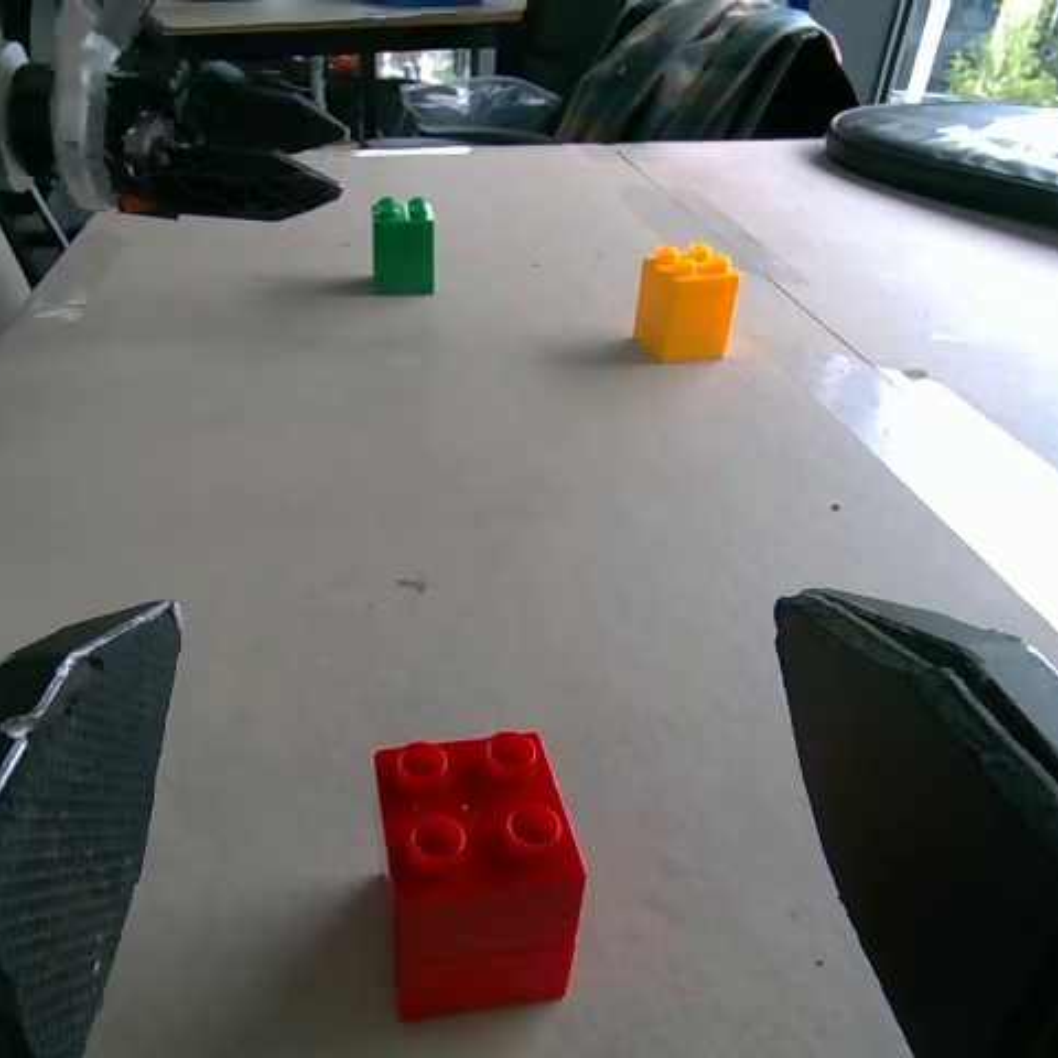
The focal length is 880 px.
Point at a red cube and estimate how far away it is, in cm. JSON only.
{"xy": [481, 867], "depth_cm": 13.8}
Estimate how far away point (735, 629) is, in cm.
23.2
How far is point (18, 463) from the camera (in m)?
0.313
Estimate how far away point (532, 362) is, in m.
0.372
